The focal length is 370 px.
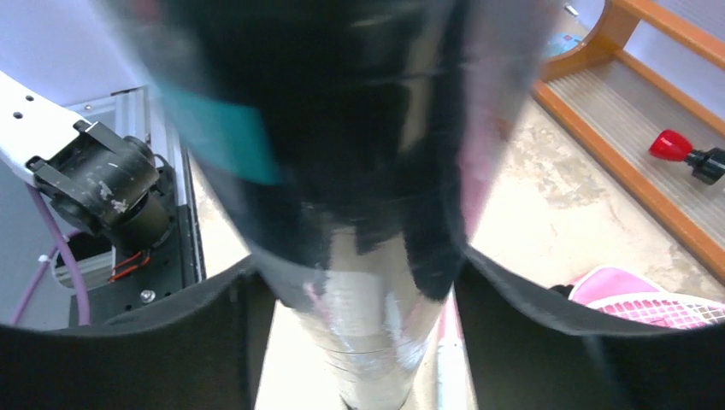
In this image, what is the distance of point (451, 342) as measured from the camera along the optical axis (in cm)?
34.4

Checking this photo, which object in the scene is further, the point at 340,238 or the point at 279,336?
the point at 279,336

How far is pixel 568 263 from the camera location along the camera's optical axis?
0.405 m

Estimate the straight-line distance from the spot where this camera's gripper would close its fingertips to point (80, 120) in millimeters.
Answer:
312

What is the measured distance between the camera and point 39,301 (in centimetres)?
39.2

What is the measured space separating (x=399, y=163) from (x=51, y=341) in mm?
51

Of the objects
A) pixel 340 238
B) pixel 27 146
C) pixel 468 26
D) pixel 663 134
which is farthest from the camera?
pixel 663 134

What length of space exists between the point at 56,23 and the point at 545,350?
665mm

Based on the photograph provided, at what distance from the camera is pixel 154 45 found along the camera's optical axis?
47 mm

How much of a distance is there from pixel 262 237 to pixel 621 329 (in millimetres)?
69

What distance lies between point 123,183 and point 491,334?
1.128 feet

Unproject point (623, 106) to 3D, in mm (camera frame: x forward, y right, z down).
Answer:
(538, 372, -154)

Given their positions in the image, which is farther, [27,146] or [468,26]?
[27,146]

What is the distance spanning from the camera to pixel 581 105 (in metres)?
0.544

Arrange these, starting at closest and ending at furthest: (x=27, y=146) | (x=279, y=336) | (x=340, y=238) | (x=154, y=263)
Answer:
(x=340, y=238) → (x=27, y=146) → (x=279, y=336) → (x=154, y=263)

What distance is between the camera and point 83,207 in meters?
0.308

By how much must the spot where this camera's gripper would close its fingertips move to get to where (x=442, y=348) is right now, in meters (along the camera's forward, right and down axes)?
(0.192, 0.069, 0.111)

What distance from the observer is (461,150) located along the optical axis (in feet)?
0.208

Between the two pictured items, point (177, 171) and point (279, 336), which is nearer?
point (279, 336)

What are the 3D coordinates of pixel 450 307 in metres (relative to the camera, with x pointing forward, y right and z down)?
(0.372, 0.082, 0.097)

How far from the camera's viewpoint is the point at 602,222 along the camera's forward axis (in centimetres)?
43.2

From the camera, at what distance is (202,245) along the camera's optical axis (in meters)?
0.434

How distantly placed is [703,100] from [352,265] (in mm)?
645

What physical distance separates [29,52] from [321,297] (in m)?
0.650

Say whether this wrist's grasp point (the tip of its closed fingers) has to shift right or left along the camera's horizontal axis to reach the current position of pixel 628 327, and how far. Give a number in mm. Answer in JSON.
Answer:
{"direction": "right", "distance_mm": 48}

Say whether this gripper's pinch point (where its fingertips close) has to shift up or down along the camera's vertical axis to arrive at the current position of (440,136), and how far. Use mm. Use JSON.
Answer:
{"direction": "up", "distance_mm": 27}

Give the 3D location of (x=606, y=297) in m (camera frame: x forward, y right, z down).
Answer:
(0.357, 0.230, 0.084)
